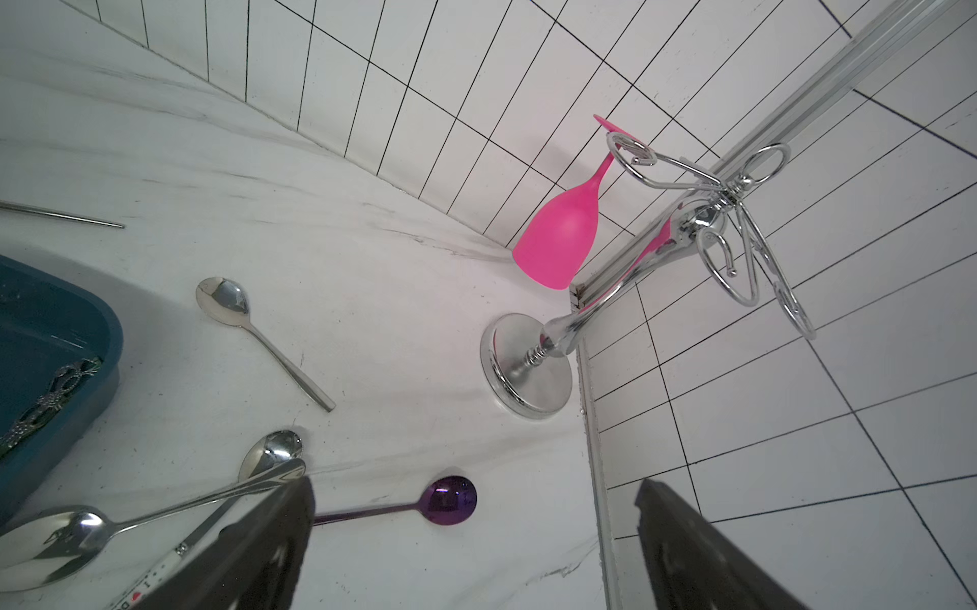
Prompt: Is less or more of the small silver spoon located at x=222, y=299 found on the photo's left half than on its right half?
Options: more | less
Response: more

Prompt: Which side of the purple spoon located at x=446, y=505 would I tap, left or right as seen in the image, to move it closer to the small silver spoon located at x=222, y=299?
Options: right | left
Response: right

